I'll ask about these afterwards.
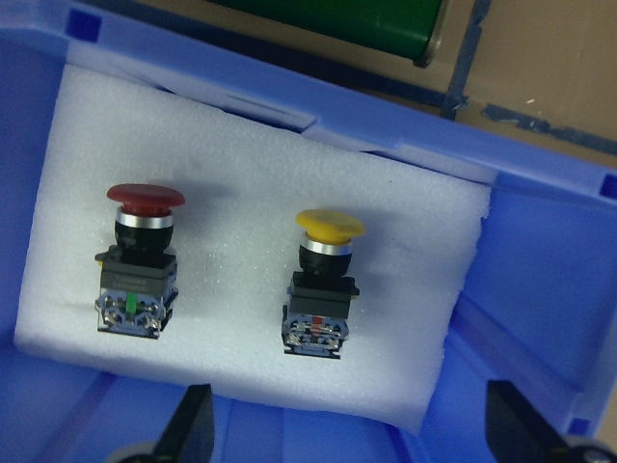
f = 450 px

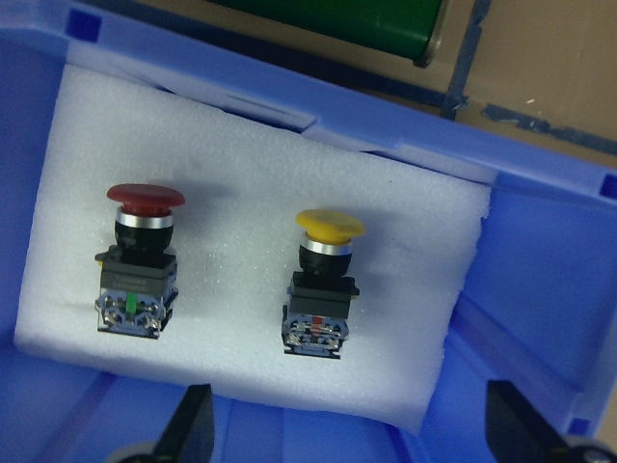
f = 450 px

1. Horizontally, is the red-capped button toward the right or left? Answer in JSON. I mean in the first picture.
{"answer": "left"}
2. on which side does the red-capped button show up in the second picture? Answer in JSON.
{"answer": "left"}
